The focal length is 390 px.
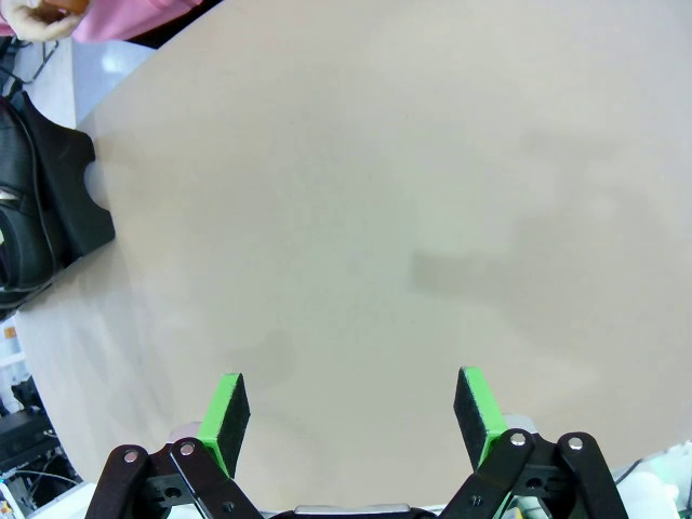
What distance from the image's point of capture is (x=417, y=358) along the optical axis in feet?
1.112

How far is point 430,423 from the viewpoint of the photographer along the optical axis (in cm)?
34.4

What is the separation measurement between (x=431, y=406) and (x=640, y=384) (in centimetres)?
19.9

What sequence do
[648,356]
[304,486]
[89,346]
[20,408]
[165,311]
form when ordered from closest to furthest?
[648,356] < [304,486] < [165,311] < [89,346] < [20,408]

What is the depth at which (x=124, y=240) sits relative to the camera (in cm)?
44.7

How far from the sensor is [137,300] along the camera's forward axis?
454mm

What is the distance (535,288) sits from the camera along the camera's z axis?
29.5 cm

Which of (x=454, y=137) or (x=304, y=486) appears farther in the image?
(x=304, y=486)

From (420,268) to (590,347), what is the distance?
6.55 inches

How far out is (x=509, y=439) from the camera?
0.287 ft

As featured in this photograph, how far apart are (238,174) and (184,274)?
0.433ft

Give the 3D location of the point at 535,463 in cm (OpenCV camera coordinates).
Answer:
(4.8, 4.9, 8.2)

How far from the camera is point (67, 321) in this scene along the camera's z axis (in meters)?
0.532

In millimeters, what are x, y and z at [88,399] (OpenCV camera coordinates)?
(-447, 228, 549)

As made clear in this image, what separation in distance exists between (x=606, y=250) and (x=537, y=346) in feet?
0.326

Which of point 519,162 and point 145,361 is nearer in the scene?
point 519,162

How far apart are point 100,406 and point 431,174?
2.013ft

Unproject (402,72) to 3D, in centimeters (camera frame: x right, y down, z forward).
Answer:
(4.8, -16.7, 30.5)

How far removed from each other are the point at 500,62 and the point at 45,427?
10.434 ft

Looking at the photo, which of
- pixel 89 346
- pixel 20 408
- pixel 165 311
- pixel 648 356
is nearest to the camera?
pixel 648 356

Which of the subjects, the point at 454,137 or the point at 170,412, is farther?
the point at 170,412

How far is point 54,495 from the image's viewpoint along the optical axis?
211.3 cm

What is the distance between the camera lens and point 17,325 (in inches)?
24.70
